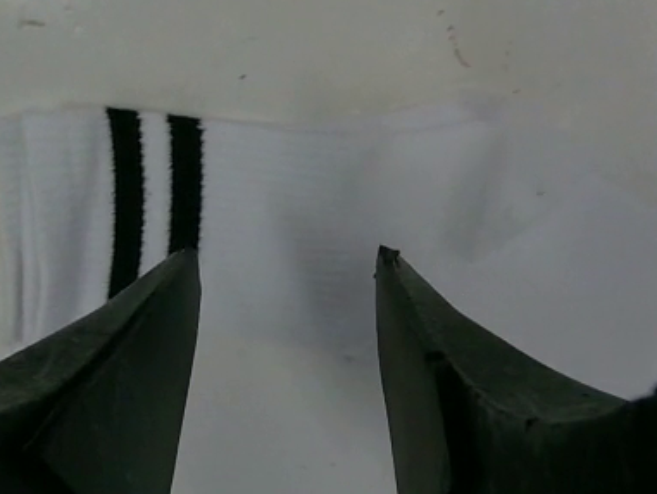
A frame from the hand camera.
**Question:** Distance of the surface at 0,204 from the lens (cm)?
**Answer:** 20.7 cm.

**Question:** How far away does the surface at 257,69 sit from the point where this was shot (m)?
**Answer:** 0.198 m.

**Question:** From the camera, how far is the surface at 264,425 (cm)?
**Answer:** 24.8 cm.

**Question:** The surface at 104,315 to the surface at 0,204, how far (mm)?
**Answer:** 124 mm.

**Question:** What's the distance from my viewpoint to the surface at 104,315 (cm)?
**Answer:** 10.6 cm.

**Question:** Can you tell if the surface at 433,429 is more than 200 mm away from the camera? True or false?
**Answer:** False.

